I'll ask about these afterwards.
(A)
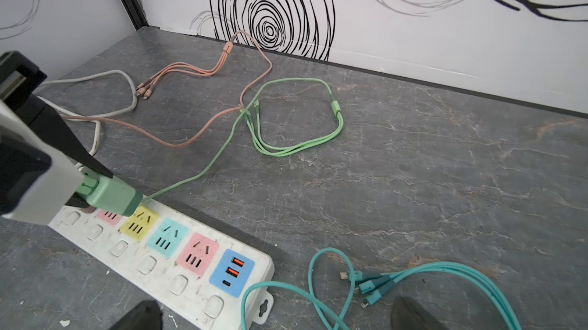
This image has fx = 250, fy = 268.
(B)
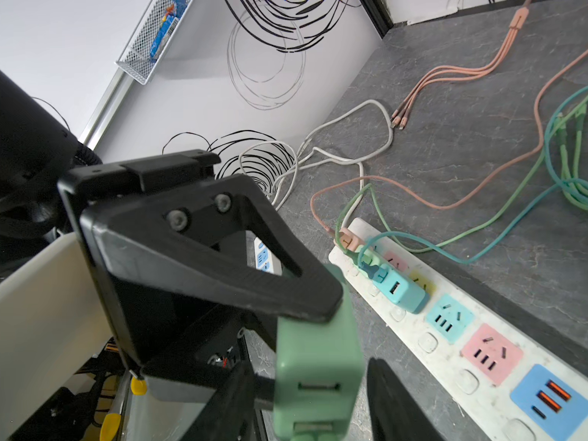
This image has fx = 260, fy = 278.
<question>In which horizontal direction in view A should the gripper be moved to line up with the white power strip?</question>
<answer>Left.</answer>
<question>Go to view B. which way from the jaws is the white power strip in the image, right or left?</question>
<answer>Right.</answer>
